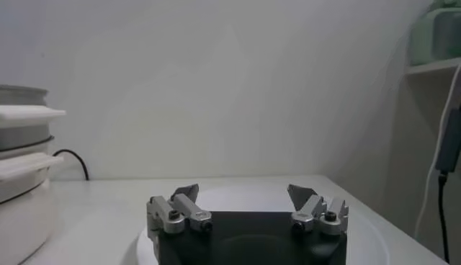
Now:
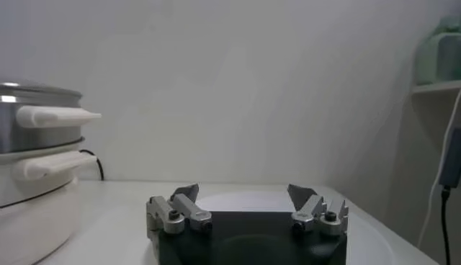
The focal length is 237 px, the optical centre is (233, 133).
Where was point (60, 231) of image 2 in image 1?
[28, 240]
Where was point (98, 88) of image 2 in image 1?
[76, 83]
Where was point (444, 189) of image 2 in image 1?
[441, 174]
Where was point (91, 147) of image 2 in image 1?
[72, 146]
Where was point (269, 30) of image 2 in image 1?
[254, 14]
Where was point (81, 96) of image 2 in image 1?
[46, 93]
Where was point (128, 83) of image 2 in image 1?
[108, 77]
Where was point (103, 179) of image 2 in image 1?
[87, 179]
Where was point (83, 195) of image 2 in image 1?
[66, 197]
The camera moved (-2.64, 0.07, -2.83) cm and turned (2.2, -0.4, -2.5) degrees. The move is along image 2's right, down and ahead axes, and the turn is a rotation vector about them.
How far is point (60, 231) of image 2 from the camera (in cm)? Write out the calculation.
Same point in image 1: (28, 240)
Lens distortion: small
With the camera's turn undone = (28, 240) rotated by (-2.2, 0.4, 2.5) degrees = (23, 241)
Disparity in x = 23 - 60 = -37 px
Pixels from centre = 23 - 233 = -210 px
Depth = (focal length × move right - pixels from centre × move ahead) / disparity = (237 × (-2.64) - (-210) × (-2.83)) / (-37) = (-625.68 - 594.3) / (-37) = -1219.98 / (-37) = 33.0 cm
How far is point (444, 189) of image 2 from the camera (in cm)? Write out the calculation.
Same point in image 1: (441, 174)
Lens distortion: small
With the camera's turn undone = (441, 174) rotated by (-2.2, 0.4, 2.5) degrees = (443, 193)
Disparity in y = 193 - 189 = 4 px, too small to triangulate
Estimated depth ≈ 54.6 cm
